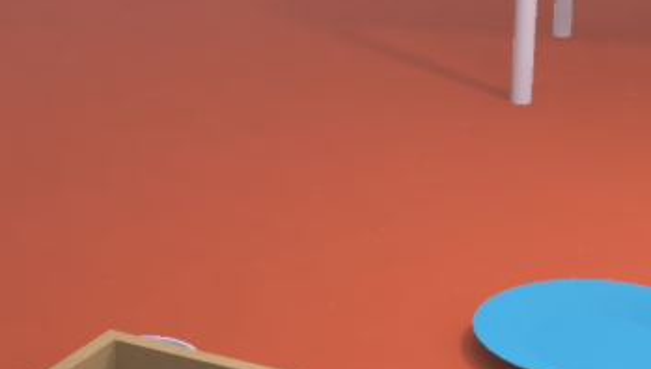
camera range gap the spot at (398,133) over the spot at (340,345) (cm):
60
more distant: the spot at (84,364) or the spot at (170,276):
spot at (170,276)
the plate seen at (599,330) distance from viewpoint (cm):
142
the spot at (340,345) / the plate seen at (599,330) distance (cm):
24
the spot at (204,334) distance to camera (cm):
142
